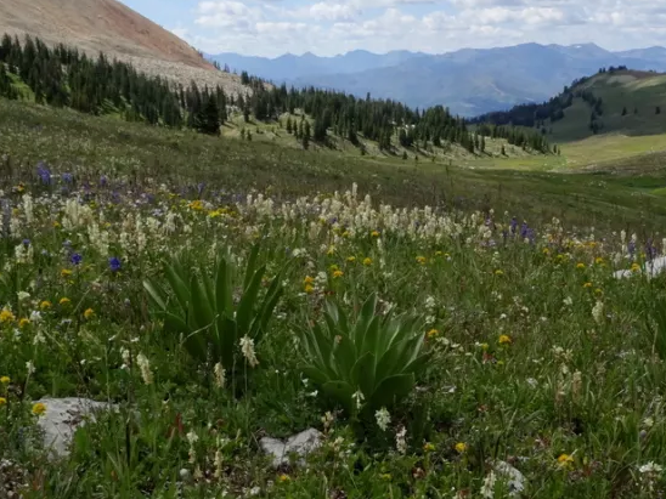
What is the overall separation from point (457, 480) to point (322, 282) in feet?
10.8

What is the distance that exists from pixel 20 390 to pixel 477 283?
170 inches

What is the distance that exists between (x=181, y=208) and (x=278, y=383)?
19.6 feet

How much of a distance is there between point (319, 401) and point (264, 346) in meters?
0.74

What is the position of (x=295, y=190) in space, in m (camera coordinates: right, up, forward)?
(-0.80, 1.33, 16.02)

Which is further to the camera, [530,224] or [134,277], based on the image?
[530,224]

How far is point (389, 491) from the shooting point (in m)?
3.50

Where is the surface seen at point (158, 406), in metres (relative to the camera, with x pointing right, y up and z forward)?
(-0.97, -0.87, 4.19)

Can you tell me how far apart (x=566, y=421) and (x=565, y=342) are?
4.02ft

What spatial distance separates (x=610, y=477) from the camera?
3.85 m

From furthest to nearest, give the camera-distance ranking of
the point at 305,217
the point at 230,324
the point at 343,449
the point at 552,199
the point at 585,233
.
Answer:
the point at 552,199, the point at 585,233, the point at 305,217, the point at 230,324, the point at 343,449

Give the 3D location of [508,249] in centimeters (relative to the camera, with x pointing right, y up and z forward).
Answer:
(222, 0, 903)

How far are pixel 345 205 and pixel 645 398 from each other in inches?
227

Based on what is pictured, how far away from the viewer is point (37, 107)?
159 ft

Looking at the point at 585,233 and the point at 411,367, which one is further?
the point at 585,233

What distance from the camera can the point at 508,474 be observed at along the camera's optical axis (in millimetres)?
3626

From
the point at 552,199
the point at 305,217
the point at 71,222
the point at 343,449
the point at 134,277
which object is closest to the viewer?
the point at 343,449

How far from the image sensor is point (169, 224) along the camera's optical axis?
8042mm

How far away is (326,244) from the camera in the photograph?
330 inches

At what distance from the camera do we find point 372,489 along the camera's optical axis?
12.0 feet

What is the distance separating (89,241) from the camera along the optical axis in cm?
751

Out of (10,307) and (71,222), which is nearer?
(10,307)

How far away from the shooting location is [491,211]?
1356cm
